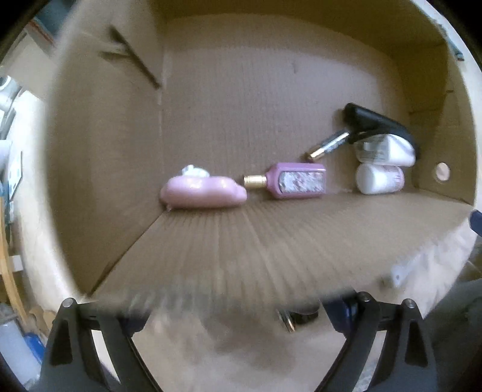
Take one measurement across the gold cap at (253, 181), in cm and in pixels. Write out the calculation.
True size ~ 1.6 cm
Edge pixels: (243, 182), (266, 181)
Size in pixels = sqrt((266 - 243)**2 + (182 - 181)**2) = 23 px
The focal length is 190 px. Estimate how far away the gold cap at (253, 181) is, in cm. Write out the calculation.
Distance = focal length * true size / size in pixels = 190 * 1.6 / 23 = 13.2 cm
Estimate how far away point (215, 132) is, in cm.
12.2
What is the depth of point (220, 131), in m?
0.122
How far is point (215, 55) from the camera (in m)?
0.109
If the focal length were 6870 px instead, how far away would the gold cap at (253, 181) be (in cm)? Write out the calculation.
Distance = focal length * true size / size in pixels = 6870 * 1.6 / 23 = 477.9 cm
